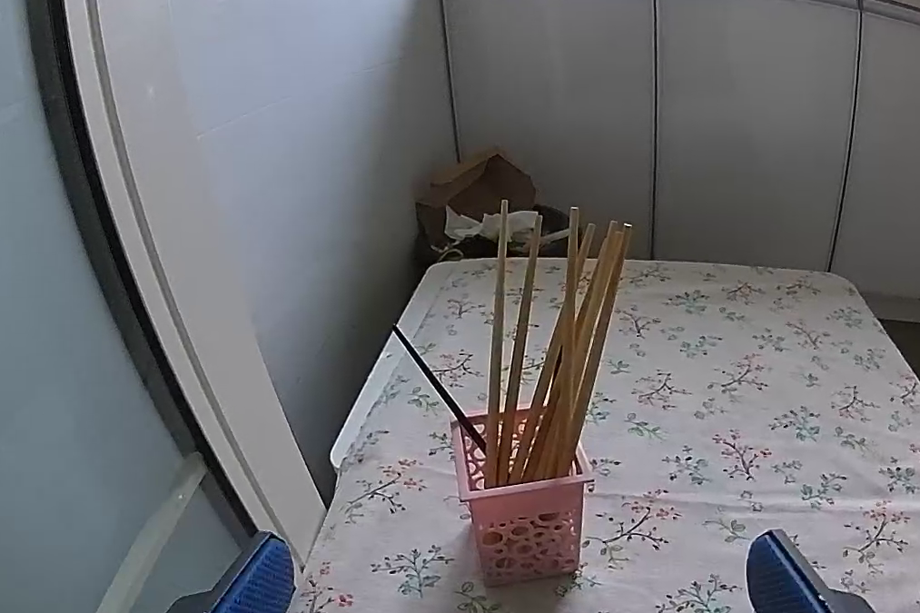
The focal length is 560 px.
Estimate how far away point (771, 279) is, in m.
0.672
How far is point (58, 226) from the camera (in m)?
0.190
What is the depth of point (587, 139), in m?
1.011
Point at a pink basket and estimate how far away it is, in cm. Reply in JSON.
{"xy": [530, 525], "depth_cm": 34.1}
